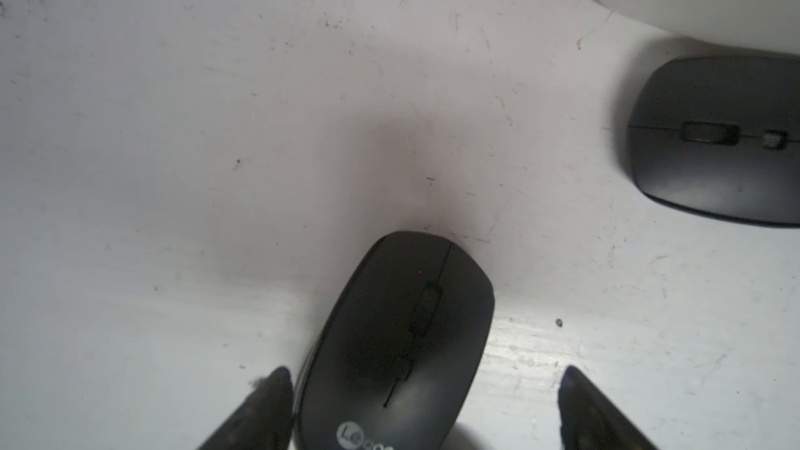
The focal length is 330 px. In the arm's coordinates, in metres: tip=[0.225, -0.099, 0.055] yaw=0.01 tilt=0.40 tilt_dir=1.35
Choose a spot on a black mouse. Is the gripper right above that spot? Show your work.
Black mouse: at (393, 365)
Spot straight below the gripper: (417, 345)
Error right in the image ≈ -0.009 m
Error up in the image ≈ -0.006 m
Image right, in the arm's axes = (cos(yaw), sin(yaw)) = (cos(0.01), sin(0.01)) = (1.000, 0.010)
Image up, in the arm's axes = (-sin(yaw), cos(yaw)) = (-0.010, 1.000)
Move = error right × image right + error up × image up = -0.009 × (1.000, 0.010) + (-0.006) × (-0.010, 1.000) = (-0.009, -0.006) m
New position = tip + move = (0.225, -0.099) + (-0.009, -0.006) = (0.216, -0.105) m
Distance to move = √((-0.009)² + (-0.006)²) = 0.011 m
Lined up (within 0.02 m)? 0.011 < 0.02, so yes
